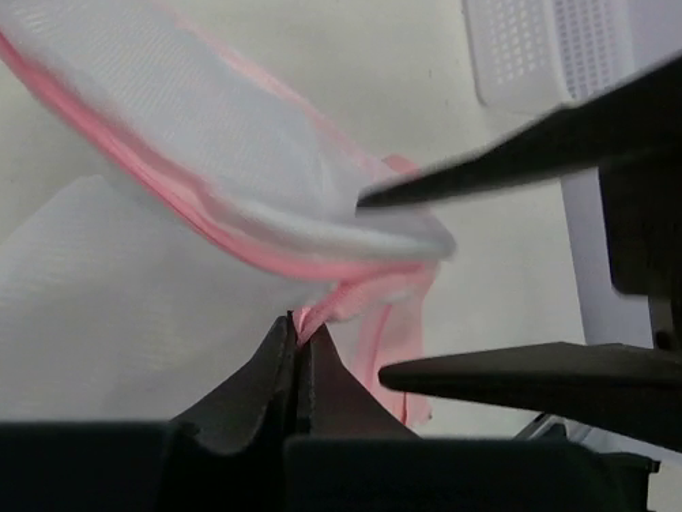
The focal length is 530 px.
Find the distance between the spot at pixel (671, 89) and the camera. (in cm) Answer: About 10.3 cm
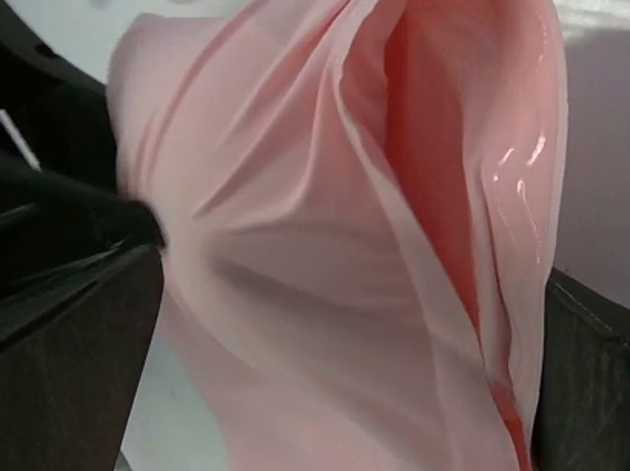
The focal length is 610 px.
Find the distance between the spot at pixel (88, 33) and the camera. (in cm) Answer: About 42.2 cm
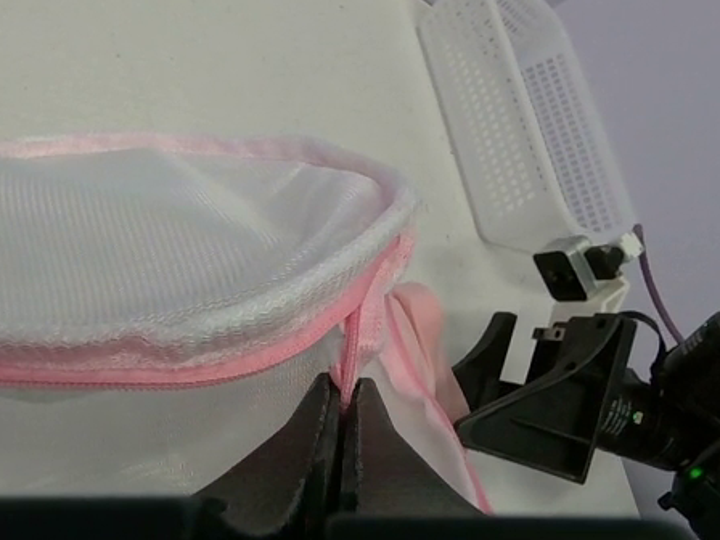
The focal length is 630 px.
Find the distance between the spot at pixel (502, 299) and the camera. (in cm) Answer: About 64.9 cm
